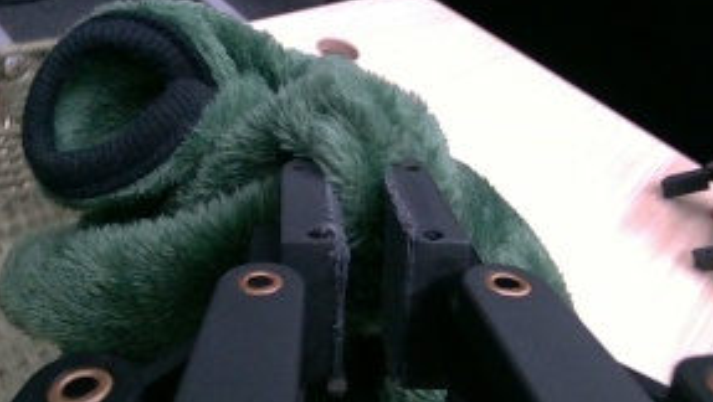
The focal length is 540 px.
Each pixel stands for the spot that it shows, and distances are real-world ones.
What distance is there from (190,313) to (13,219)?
0.951 ft

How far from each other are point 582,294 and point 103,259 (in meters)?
0.413

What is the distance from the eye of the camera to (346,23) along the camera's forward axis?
2.131 ft

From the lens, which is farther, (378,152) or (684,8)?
(684,8)

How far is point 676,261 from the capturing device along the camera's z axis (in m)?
0.512

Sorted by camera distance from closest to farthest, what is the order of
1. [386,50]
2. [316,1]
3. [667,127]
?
[386,50]
[667,127]
[316,1]

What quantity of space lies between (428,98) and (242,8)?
1.521m

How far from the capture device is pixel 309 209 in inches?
3.42

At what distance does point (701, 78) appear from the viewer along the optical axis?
4.095 feet

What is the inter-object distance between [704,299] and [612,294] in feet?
0.304

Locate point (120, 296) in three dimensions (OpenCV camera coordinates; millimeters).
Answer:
(-48, 20, 107)

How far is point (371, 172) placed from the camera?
104 millimetres

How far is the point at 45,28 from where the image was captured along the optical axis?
1.522m

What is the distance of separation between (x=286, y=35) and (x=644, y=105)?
1082 mm

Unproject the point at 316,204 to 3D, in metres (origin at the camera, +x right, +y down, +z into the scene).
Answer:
(-0.007, 0.001, 0.089)

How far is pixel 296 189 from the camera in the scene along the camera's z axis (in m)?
0.093

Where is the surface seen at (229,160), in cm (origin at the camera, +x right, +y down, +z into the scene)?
(-2.8, -0.9, 11.6)

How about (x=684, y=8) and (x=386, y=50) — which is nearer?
(x=386, y=50)

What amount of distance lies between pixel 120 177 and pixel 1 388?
8.39 inches

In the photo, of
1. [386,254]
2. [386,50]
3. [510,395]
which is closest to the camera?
[510,395]

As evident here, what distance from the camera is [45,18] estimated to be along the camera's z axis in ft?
5.094

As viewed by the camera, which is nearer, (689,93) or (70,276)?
(70,276)

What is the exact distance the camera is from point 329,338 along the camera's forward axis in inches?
3.28
